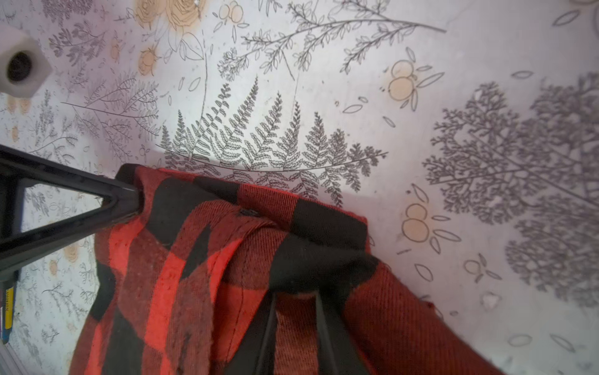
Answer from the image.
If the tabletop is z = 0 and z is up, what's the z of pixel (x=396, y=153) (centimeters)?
0.0 centimeters

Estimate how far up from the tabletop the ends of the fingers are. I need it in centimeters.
2.4 centimeters

